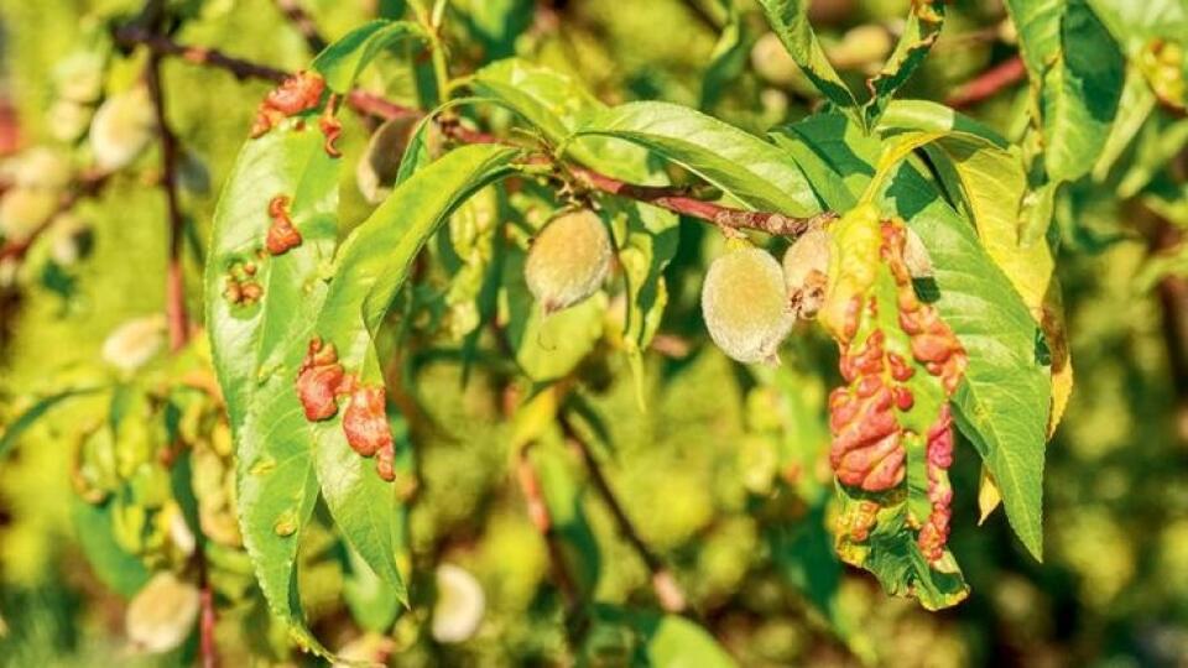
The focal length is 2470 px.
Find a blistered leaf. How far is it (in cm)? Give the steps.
Position in the image: (272, 342)
Opposite edges: (272, 134), (272, 609)
Span in the image = 609 - 134 = 475 px
True span ≈ 10.9 cm
Distance from the camera = focal length · true span / span in the image = 2470 · 10.9 / 475 = 56.7 cm
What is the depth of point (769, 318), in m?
0.515
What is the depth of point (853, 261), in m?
0.472
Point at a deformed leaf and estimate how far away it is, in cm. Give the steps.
Position in the image: (360, 327)
Opposite edges: (349, 542), (449, 152)
Span in the image = √((449 - 349)² + (542 - 152)²) = 403 px
True span ≈ 8.5 cm
Distance from the camera = focal length · true span / span in the image = 2470 · 8.5 / 403 = 52.1 cm
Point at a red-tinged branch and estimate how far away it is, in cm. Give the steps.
Position in the image: (472, 136)
Opposite edges: (115, 32), (833, 215)
Span in the image = √((833 - 115)² + (215 - 32)²) = 741 px
True span ≈ 17.4 cm
Distance from the camera = focal length · true span / span in the image = 2470 · 17.4 / 741 = 58.0 cm
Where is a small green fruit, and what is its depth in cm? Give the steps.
Position in the image: (746, 306)
Opposite edges: (738, 250), (756, 361)
Span in the image = √((756 - 738)² + (361 - 250)²) = 112 px
True span ≈ 2.4 cm
Distance from the camera = focal length · true span / span in the image = 2470 · 2.4 / 112 = 52.9 cm
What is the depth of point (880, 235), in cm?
47.6
